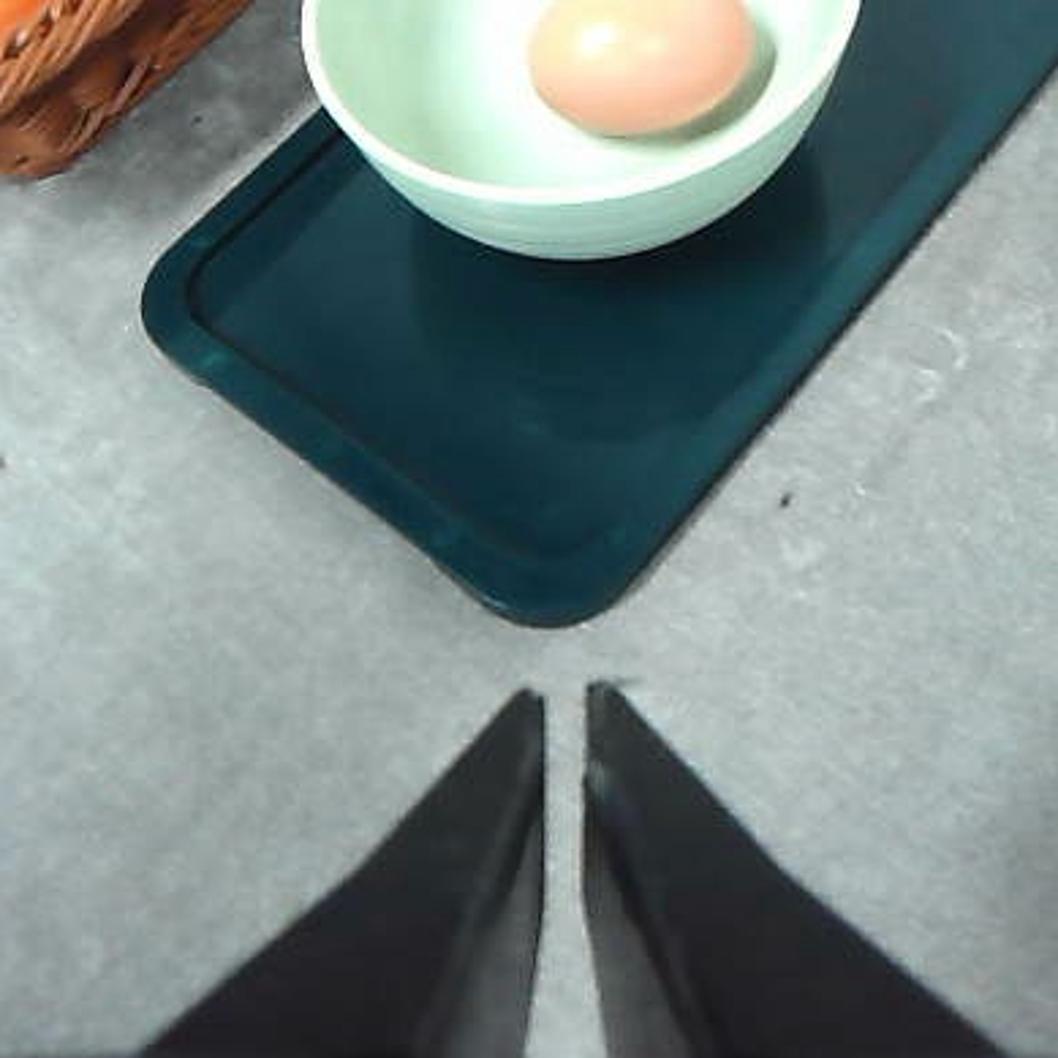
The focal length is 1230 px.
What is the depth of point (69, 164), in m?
0.372
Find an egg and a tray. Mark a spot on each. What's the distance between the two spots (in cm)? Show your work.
Egg: at (643, 47), depth: about 31.2 cm
Tray: at (534, 414), depth: about 31.0 cm
Offset in the image plane: about 9.7 cm
Depth offset = 31.2 - 31.0 = 0.2 cm
Total distance = sqrt(offset in the image plane^2 + depth offset^2) = sqrt(9.7^2 + 0.2^2) = 9.7 cm
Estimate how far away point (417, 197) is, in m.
0.288
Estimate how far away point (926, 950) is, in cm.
24.7
